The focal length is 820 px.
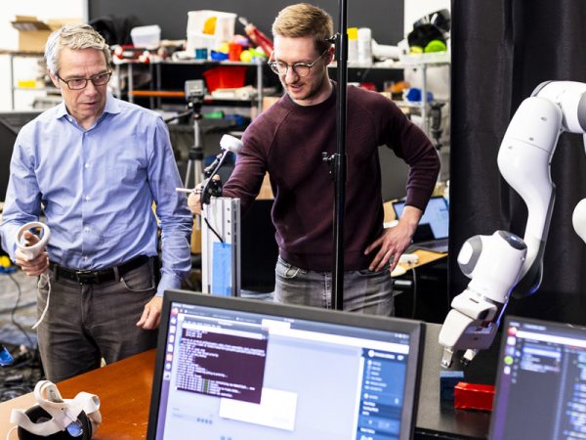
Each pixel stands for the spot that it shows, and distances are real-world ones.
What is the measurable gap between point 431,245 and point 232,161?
50.1 inches

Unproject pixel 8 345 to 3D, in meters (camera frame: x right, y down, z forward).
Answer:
(-1.49, 0.66, 4.32)

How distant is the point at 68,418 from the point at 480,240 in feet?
2.63

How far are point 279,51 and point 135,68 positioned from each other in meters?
5.13

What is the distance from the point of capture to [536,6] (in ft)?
6.86

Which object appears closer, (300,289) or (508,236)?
(508,236)

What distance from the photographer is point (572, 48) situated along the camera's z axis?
207cm

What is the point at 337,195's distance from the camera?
5.87 feet

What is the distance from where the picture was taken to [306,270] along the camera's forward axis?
2.32m

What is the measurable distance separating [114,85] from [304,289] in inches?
195

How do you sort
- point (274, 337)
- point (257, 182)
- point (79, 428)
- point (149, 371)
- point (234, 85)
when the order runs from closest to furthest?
point (274, 337) < point (79, 428) < point (149, 371) < point (257, 182) < point (234, 85)

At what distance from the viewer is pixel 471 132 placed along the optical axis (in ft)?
7.21

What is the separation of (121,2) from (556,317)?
6189 mm

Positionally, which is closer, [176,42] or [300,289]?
[300,289]

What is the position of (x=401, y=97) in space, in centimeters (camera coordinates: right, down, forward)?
(75, -84, 564)

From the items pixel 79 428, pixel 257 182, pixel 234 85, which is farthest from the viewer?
pixel 234 85

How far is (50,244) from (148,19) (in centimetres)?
541

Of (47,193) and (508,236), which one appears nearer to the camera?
(508,236)

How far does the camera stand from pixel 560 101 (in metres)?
1.38

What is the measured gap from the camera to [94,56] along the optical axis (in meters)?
2.15

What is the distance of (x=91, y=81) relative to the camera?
85.3 inches

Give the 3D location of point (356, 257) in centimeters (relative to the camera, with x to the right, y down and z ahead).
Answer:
(18, 10, 228)

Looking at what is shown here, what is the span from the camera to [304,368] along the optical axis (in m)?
1.13
